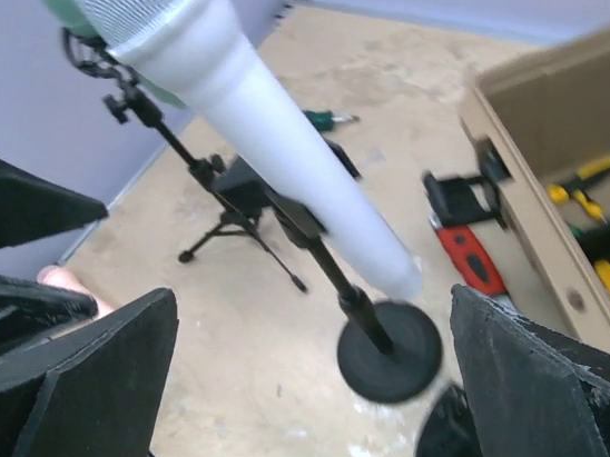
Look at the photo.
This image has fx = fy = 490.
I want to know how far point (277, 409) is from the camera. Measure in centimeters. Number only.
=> 52
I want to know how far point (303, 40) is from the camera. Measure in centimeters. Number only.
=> 84
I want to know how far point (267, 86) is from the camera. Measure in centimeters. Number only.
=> 19
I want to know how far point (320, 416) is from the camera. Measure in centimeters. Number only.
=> 50
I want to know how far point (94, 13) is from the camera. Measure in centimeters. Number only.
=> 16
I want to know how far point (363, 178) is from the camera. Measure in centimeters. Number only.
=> 64
